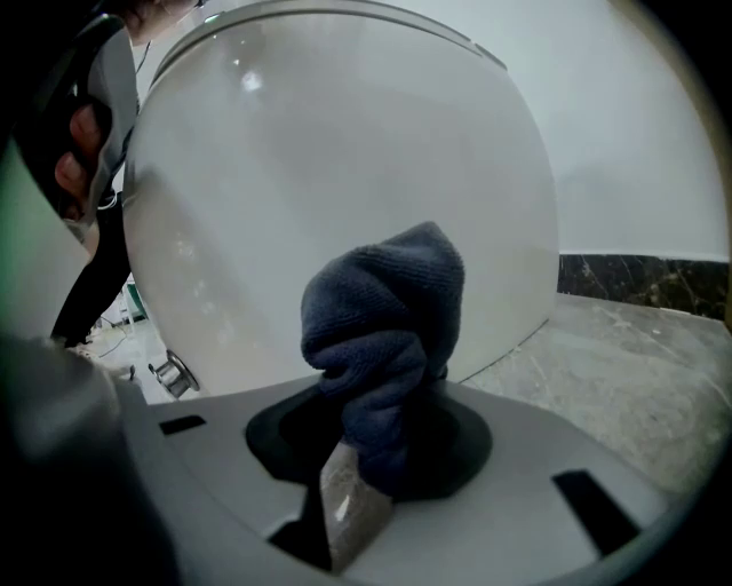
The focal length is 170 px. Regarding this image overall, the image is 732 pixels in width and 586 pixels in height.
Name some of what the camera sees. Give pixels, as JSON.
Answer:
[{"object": "bunched cloth", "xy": [384, 333]}]

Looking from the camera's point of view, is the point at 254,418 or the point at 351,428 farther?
the point at 351,428

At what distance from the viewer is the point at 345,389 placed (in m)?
0.076

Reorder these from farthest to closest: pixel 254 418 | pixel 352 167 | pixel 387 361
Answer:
pixel 352 167 > pixel 387 361 > pixel 254 418

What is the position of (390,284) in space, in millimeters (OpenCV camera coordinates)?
(9, -2, 75)

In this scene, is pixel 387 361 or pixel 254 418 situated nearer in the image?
pixel 254 418

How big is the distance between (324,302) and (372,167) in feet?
0.915

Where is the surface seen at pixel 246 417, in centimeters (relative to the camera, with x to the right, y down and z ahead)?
(-4.6, 4.8, 4.8)

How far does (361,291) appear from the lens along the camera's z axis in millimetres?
74

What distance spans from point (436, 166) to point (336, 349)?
0.343 meters

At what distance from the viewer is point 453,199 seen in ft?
0.931

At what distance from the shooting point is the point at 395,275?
7.4cm

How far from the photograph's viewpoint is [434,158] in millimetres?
262

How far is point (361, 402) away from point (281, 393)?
3.9 centimetres

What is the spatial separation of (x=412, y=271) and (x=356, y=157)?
282 millimetres

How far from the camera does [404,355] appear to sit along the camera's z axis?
0.253 feet

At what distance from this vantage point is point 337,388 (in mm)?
76

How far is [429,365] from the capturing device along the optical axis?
9.2 centimetres
